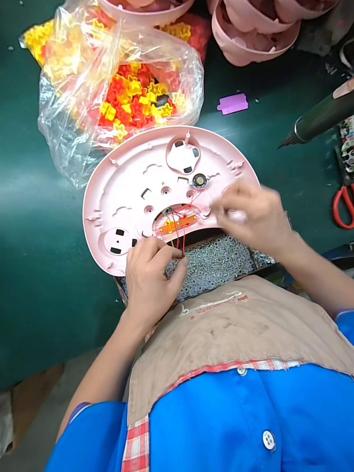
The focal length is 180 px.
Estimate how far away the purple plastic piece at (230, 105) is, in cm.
39.7
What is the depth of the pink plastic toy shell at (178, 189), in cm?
34.8
